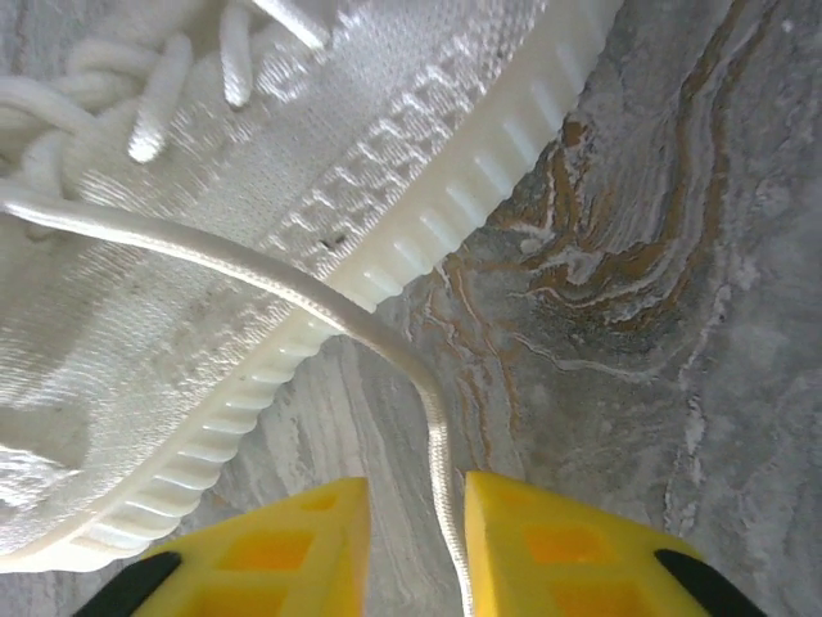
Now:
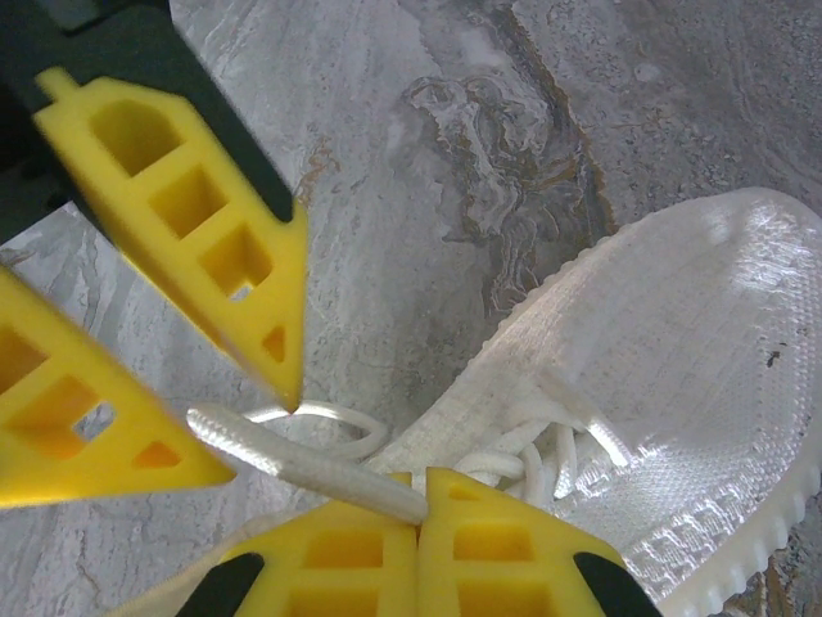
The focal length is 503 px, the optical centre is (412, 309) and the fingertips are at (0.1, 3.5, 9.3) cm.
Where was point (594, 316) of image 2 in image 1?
out of view
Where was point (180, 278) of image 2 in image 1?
out of view
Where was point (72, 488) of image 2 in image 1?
out of view
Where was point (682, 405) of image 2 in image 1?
out of view
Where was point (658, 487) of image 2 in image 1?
[370, 67]
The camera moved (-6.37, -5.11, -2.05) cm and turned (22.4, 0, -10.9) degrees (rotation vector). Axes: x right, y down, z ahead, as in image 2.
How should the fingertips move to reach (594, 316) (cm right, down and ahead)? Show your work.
Match in image 1: out of view, so can't triangulate
Depth ≈ 14.1 cm
Right of the camera = (x − centre x) × depth / focal length = (594 − 412) × 14.1 / 503 = 5.1 cm
Down from the camera = (y − centre y) × depth / focal length = (316 − 309) × 14.1 / 503 = 0.2 cm
Offset = (right, down, depth) − fingertips = (5.1, 0.2, 14.1) − (0.1, 3.5, 9.3) = (5.0, -3.3, 4.8) cm
Between the fingers? no
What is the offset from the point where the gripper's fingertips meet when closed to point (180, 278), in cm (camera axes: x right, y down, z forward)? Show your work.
Match in image 1: out of view, so can't triangulate
Depth ≈ 8.1 cm
Right of the camera = (x − centre x) × depth / focal length = (180 − 412) × 8.1 / 503 = -3.7 cm
Down from the camera = (y − centre y) × depth / focal length = (278 − 309) × 8.1 / 503 = -0.5 cm
Offset = (right, down, depth) − fingertips = (-3.7, -0.5, 8.1) − (0.1, 3.5, 9.3) = (-3.8, -4.0, -1.2) cm
Between the fingers? no
